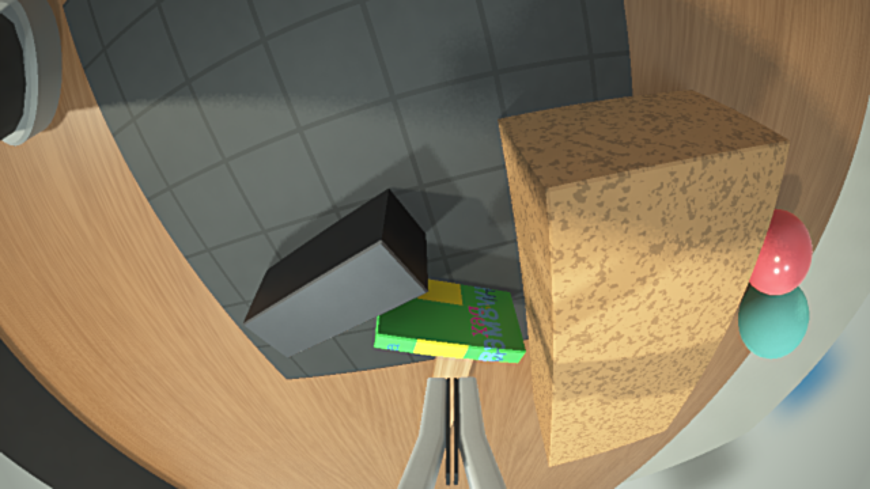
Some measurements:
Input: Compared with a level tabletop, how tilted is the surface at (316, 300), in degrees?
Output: 0°
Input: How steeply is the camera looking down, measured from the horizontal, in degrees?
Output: 54°
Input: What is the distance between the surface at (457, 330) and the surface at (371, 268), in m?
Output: 0.056 meters
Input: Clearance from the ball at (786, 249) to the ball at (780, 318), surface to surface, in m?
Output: 0.022 meters
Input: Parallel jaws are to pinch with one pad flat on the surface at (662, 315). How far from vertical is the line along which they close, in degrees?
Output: 0°
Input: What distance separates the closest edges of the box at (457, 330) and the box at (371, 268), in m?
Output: 0.007 meters
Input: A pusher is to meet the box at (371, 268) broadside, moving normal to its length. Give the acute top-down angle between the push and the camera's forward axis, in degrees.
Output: 33°
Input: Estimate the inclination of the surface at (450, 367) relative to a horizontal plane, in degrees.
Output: 0°
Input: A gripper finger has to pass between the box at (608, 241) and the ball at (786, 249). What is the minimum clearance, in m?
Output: 0.048 meters
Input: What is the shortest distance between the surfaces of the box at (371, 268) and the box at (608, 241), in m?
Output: 0.042 meters
